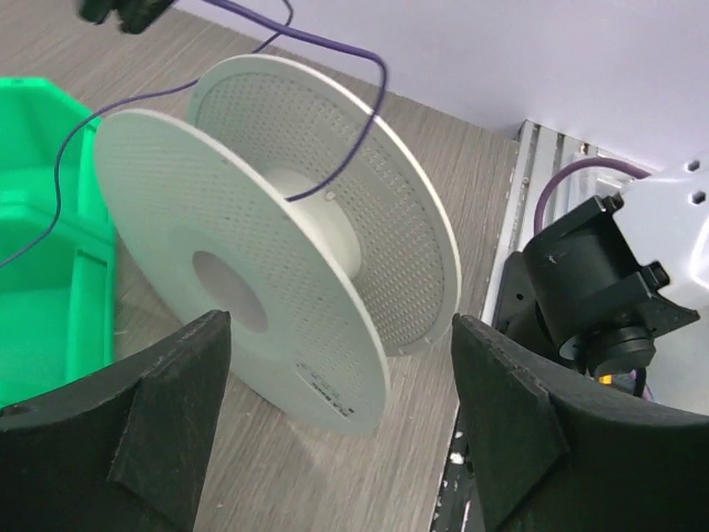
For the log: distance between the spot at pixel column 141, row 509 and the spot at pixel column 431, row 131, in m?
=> Estimated: 0.493 m.
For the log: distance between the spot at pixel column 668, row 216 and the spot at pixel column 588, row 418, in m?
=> Estimated: 0.205 m.
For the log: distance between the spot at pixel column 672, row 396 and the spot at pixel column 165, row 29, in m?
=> Estimated: 0.618 m.
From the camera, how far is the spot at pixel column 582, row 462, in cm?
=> It's 7.0 cm away.
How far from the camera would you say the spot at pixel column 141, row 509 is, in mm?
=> About 86 mm.
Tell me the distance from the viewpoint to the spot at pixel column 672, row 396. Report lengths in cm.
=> Looks like 39.0 cm.
